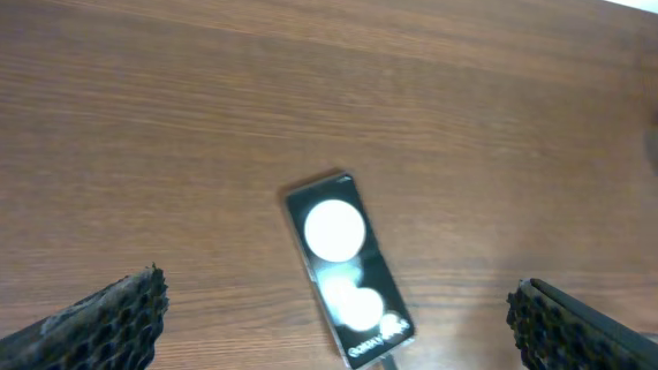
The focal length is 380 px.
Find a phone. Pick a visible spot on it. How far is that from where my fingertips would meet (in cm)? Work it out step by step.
Where the fingertips would meet: pixel (342, 295), depth ≈ 9.5 cm
Phone: pixel (370, 322), depth ≈ 33.3 cm
Ahead = object depth - fingertip depth = 33.3 - 9.5 = 23.8 cm
Right of the fingertips ≈ 2.2 cm
Down from the fingertips ≈ 10.8 cm
Distance = √(ahead² + right² + down²) = √(23.8² + 2.2² + 10.8²) = 26.2 cm
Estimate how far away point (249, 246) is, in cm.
32.8
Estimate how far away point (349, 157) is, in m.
0.376
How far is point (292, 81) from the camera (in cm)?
37.4
